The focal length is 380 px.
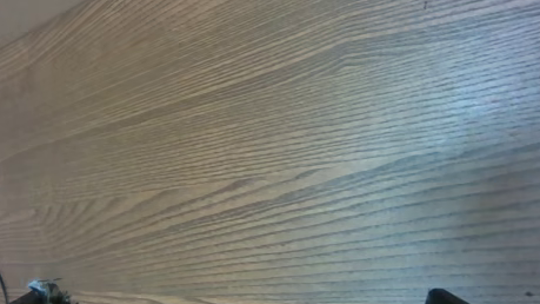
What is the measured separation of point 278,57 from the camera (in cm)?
35.7

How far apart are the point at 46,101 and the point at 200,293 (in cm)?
35.2

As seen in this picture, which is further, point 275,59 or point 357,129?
point 275,59

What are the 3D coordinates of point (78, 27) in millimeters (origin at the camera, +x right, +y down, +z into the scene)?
(-251, -163, 491)

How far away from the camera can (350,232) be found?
327 millimetres

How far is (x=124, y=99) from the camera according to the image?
452 millimetres

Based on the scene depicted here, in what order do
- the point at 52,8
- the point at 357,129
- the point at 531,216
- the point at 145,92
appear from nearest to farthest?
the point at 531,216 → the point at 357,129 → the point at 145,92 → the point at 52,8

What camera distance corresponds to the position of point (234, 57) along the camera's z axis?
0.38 metres

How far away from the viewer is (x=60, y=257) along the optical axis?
516 mm

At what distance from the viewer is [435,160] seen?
296mm

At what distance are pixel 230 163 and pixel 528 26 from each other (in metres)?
0.26

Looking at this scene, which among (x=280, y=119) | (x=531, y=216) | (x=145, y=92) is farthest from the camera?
(x=145, y=92)

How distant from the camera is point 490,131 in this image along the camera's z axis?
0.28 m

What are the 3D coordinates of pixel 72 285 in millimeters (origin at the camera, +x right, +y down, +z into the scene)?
(-274, 185, 506)

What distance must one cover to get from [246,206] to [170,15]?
0.22 meters

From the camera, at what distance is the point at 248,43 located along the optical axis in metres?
0.37

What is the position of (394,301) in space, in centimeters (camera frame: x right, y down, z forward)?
(10.1, 12.1, 31.0)

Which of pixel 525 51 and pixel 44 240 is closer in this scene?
pixel 525 51

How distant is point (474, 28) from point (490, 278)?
18.1cm

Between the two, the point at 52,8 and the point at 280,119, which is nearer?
the point at 280,119

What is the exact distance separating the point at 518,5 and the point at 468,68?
50mm

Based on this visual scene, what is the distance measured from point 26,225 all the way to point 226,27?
0.44 m

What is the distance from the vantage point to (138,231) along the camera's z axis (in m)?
0.44
